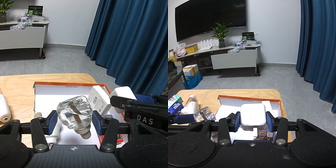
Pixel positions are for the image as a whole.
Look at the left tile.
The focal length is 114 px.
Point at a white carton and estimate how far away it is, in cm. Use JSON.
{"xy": [99, 100], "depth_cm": 30.1}
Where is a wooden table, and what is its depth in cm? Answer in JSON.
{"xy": [19, 89], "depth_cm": 32.9}
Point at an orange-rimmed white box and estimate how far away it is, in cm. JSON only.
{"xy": [69, 85], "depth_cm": 33.2}
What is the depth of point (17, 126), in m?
0.083
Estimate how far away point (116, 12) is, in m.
1.092
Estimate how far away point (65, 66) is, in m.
1.310
